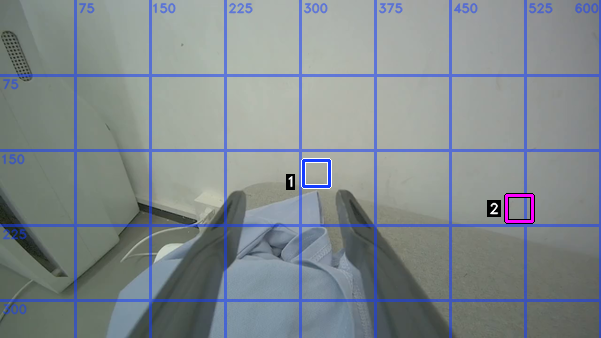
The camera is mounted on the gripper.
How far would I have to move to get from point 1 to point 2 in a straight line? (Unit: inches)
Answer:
18.0 in
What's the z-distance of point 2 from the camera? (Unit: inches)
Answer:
19.1 in
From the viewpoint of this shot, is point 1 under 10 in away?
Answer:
no
